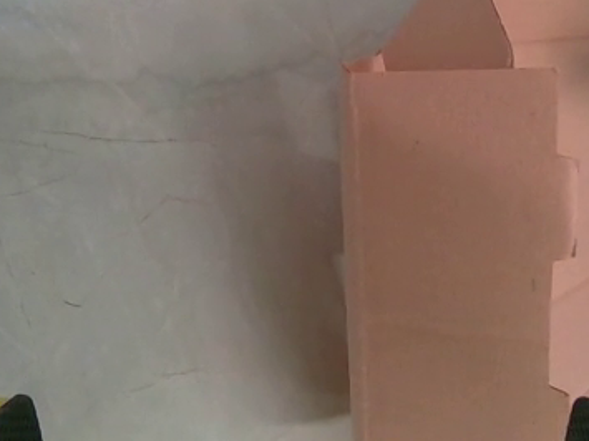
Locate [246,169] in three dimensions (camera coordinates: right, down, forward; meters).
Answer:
(-0.013, -0.014, 0.176)

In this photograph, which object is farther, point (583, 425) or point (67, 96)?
point (67, 96)

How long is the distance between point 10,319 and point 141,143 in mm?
50

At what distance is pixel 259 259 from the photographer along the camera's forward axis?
6.85 inches

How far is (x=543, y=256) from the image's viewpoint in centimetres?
12.8

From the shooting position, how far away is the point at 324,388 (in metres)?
0.181

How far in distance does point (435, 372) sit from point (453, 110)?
0.056 m

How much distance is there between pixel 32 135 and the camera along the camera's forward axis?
0.141 meters

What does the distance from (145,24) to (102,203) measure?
4.8cm

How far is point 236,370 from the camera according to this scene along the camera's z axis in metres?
0.164

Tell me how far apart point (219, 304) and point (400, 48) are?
0.077 meters

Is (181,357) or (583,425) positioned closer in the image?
(583,425)

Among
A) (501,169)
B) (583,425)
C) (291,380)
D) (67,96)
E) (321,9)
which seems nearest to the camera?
(583,425)

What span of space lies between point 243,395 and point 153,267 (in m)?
0.040

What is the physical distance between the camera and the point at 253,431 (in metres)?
0.165

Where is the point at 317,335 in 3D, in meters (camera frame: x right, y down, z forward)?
(0.006, 0.032, 0.182)

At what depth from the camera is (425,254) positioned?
0.136 m

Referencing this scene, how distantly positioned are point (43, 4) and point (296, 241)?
88mm

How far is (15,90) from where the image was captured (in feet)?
0.461

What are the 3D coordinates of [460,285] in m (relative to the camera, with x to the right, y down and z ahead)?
(0.034, 0.013, 0.135)

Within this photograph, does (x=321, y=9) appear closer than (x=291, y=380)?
No

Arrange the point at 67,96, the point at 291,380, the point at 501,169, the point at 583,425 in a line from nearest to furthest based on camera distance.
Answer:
the point at 583,425, the point at 501,169, the point at 67,96, the point at 291,380

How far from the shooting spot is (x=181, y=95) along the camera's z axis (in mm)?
167
